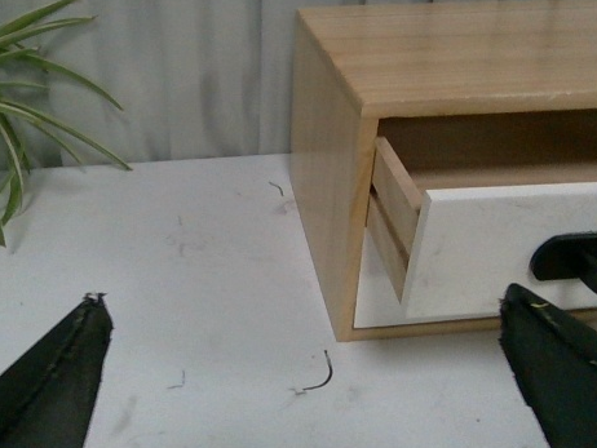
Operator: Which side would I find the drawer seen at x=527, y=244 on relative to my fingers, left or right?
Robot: right
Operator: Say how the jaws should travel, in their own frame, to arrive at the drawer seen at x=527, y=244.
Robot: Right by 13.6 cm / down by 8.8 cm / forward by 13.1 cm.
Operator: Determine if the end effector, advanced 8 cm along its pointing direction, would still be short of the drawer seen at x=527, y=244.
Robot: Yes.
